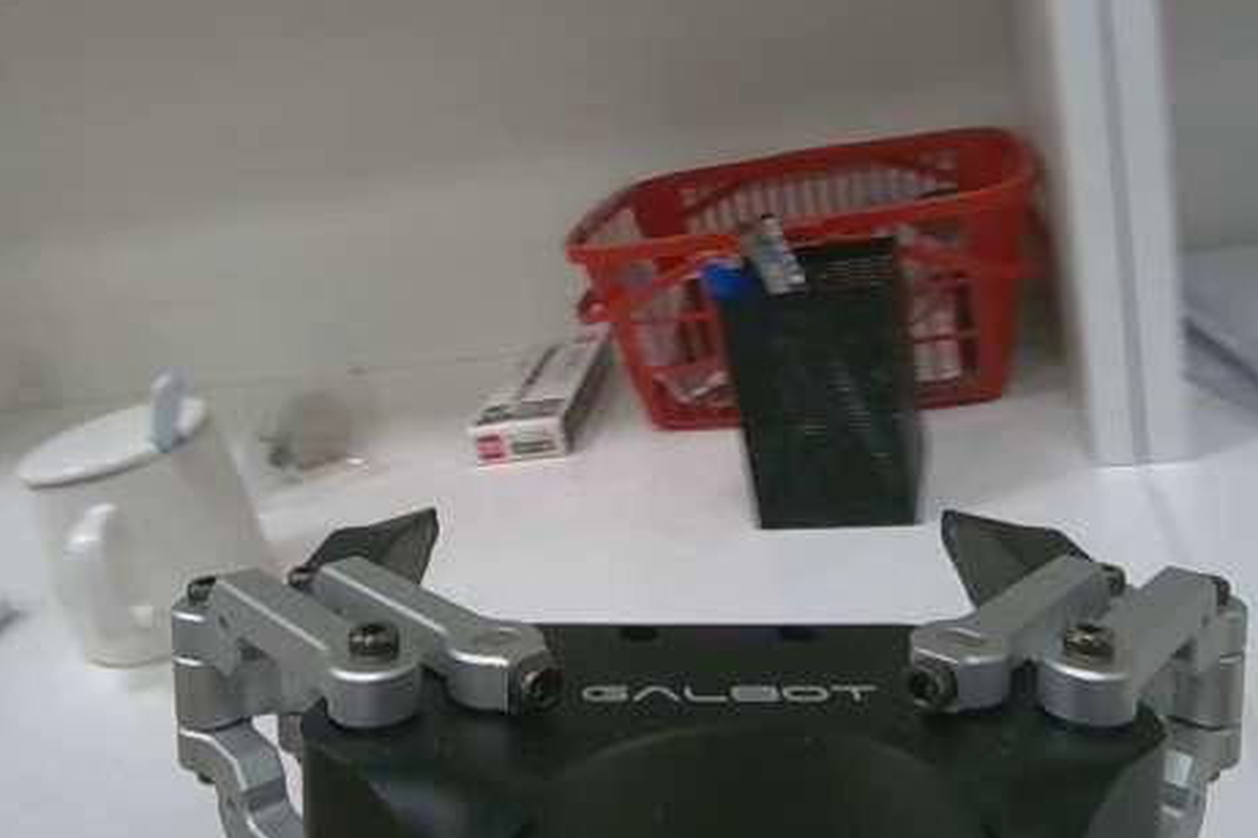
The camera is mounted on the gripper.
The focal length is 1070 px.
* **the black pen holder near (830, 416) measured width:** 7.3 centimeters
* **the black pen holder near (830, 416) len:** 12.7 centimeters
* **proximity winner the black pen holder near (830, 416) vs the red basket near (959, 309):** The black pen holder
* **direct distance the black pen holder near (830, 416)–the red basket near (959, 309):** 12.1 centimeters
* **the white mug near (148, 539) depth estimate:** 45.0 centimeters
